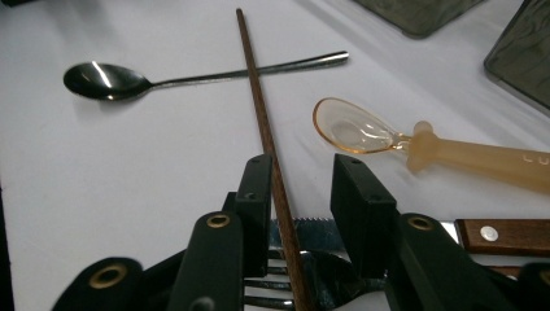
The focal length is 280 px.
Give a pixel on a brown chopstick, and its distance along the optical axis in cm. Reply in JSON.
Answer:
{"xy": [256, 84], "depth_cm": 17.8}

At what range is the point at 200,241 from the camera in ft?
0.198

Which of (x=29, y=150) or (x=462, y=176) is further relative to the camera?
(x=29, y=150)

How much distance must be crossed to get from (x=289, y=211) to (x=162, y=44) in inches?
6.62

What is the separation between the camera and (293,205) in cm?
13.7

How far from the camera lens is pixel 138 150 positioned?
6.63 inches

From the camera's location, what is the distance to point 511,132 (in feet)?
0.458

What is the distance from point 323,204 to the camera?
0.135 m

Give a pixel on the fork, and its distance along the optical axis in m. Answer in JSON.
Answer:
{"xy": [323, 279], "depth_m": 0.116}

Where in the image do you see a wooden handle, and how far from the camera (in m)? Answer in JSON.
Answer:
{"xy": [500, 236], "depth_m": 0.110}

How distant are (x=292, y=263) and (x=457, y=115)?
0.115m

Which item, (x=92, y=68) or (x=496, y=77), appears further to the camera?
(x=92, y=68)

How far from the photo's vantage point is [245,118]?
0.553 ft

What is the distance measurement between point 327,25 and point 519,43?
110mm

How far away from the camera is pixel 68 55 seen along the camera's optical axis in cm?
23.0

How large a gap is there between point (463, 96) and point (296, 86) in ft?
0.307

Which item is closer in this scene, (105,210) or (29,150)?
(105,210)

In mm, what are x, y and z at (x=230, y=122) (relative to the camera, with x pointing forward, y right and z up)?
(169, -27, 20)

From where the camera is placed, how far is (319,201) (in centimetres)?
13.6

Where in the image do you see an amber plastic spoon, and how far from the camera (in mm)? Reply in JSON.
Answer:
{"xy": [363, 130], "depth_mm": 151}

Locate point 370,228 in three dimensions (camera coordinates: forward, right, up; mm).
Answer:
(70, 24, -18)
